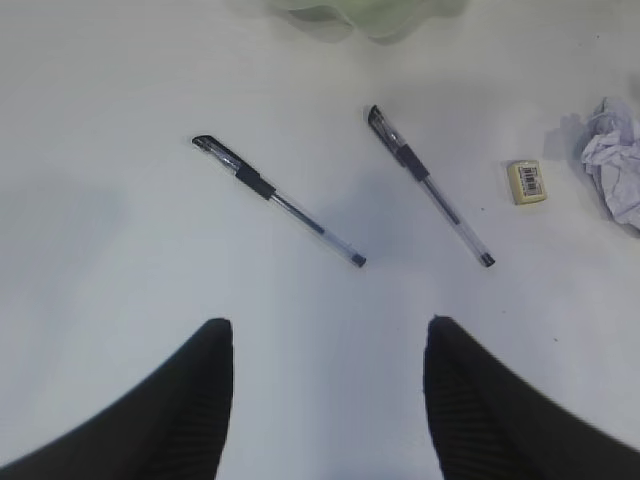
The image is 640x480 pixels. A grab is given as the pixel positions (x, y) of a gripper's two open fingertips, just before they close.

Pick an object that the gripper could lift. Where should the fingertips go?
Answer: [[498, 185], [547, 181]]

